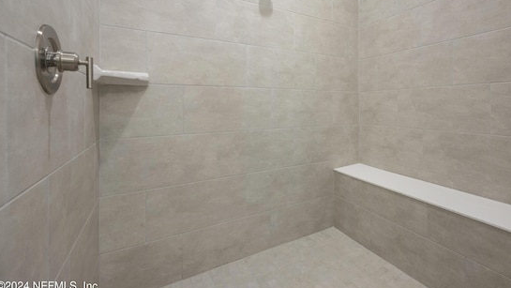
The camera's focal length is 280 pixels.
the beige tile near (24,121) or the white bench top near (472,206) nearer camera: The beige tile
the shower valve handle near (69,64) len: 119 millimeters
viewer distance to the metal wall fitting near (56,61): 669 millimeters
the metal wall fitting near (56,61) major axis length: 184 millimeters
